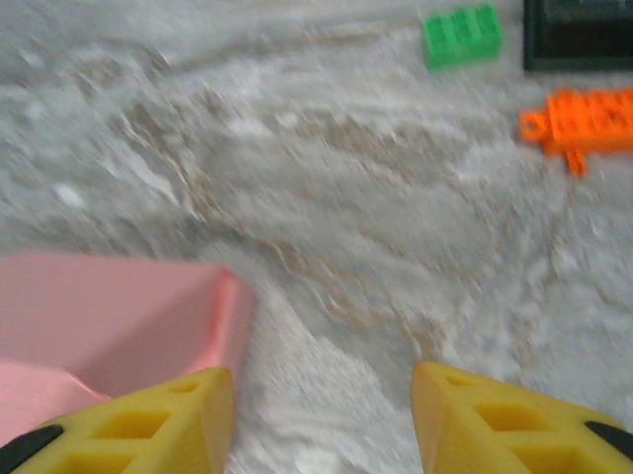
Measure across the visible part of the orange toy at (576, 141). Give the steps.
Physical span ≈ 4.9 cm
Opposite edges: (575, 91), (578, 175)
Span in the image = √((578 - 575)² + (175 - 91)²) = 84 px
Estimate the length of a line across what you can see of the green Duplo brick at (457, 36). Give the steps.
Physical span ≈ 4.9 cm
Opposite edges: (423, 43), (500, 28)
Span in the image = √((500 - 423)² + (43 - 28)²) = 78 px
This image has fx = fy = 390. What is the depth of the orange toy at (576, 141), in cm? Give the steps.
Depth = focal length · physical span / span in the image = 390 · 4.9 / 84 = 22.8 cm
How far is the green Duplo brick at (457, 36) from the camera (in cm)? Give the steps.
Depth = focal length · physical span / span in the image = 390 · 4.9 / 78 = 24.5 cm
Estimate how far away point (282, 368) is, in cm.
22.9
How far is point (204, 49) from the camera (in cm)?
33.2
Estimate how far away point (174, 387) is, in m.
0.080
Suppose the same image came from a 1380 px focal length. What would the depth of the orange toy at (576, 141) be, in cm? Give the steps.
Depth = focal length · physical span / span in the image = 1380 · 4.9 / 84 = 80.5 cm
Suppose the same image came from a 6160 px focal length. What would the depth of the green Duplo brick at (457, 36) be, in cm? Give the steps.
Depth = focal length · physical span / span in the image = 6160 · 4.9 / 78 = 387.0 cm
